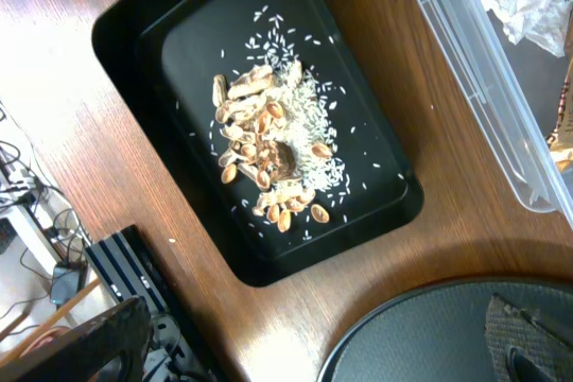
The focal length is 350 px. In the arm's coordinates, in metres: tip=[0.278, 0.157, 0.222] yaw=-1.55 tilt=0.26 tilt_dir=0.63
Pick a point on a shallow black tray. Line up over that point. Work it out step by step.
Shallow black tray: at (161, 40)
Where the gripper would land: (358, 169)
Gap right in the image ≈ -0.183 m
Gap up in the image ≈ 0.113 m
Image right, in the arm's axes = (cos(yaw), sin(yaw)) = (cos(-1.55), sin(-1.55)) = (0.021, -1.000)
Image up, in the arm's axes = (-sin(yaw), cos(yaw)) = (1.000, 0.021)
Move = gap right × image right + gap up × image up = -0.183 × (0.021, -1.000) + 0.113 × (1.000, 0.021) = (0.109, 0.185) m
Target = tip + move = (0.278, 0.157) + (0.109, 0.185) = (0.387, 0.342) m
Length of the move = √(0.109² + 0.185²) = 0.215 m
Already lined up (within 0.02 m)? 0.215 ≥ 0.02, so no
